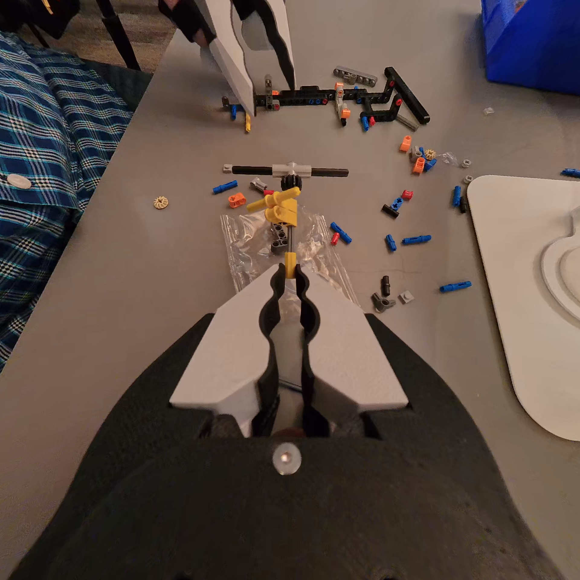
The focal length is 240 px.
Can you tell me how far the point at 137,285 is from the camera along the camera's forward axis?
19.5cm

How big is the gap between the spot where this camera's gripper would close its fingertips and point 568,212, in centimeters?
27.3

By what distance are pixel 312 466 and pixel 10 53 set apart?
36.5 centimetres

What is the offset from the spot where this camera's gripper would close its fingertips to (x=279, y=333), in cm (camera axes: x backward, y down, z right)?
(-3.0, 4.7, -0.8)

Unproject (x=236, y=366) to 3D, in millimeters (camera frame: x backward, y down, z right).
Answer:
(-73, 23, -16)

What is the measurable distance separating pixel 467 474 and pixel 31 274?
0.277m

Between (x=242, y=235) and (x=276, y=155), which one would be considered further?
(x=276, y=155)

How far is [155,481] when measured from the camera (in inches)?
1.81

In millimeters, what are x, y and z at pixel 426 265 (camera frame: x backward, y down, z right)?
(-207, -21, 116)

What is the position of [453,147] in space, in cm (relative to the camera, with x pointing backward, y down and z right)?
(-26.1, -15.3, 17.6)

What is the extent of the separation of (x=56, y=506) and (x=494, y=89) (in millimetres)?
562

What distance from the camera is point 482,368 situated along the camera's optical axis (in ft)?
0.572

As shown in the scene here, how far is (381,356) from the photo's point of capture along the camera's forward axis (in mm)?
77

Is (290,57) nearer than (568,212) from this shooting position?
No

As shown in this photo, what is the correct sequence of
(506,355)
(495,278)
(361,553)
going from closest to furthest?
(361,553) → (506,355) → (495,278)

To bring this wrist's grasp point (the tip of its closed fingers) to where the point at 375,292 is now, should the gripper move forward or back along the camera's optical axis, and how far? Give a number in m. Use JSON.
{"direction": "forward", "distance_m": 0.039}

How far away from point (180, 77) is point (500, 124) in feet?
1.257

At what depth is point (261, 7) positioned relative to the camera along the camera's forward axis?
23.6 cm

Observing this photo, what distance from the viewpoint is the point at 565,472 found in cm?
15.1

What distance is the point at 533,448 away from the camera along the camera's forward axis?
0.155 metres

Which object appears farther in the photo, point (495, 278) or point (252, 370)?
point (495, 278)

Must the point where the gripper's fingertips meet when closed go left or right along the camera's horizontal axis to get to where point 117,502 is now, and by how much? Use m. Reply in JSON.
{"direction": "left", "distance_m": 0.031}

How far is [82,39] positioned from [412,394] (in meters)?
2.666

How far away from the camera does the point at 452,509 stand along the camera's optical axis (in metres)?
0.043

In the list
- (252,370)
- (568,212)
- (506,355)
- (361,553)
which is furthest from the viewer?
(568,212)

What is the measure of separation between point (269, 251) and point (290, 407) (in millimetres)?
122

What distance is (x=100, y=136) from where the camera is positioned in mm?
260
